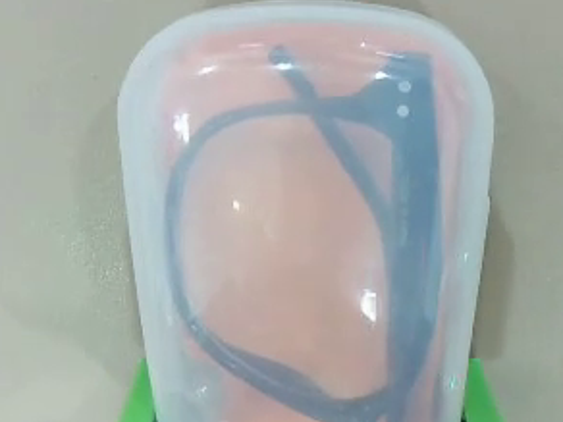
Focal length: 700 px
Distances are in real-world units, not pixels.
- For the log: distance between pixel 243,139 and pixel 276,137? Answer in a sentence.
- The distance from pixel 243,139 to pixel 276,137 is 0.5 cm.
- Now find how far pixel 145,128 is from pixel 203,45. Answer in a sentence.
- Pixel 203,45 and pixel 145,128 are 1.7 cm apart.
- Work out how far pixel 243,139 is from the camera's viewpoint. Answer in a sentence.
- The depth of pixel 243,139 is 11.3 cm.
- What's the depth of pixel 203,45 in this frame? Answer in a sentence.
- Judging by eye, pixel 203,45 is 11.2 cm from the camera.
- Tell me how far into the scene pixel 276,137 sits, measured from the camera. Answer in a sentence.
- From where the picture was taken, pixel 276,137 is about 11.3 cm away.
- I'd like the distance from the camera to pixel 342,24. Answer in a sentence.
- Relative to the camera, pixel 342,24 sits at a depth of 10.9 cm.
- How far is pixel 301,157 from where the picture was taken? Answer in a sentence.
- Pixel 301,157 lies at roughly 11.3 cm from the camera.
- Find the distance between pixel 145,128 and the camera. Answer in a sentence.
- Looking through the camera, pixel 145,128 is about 11.6 cm away.
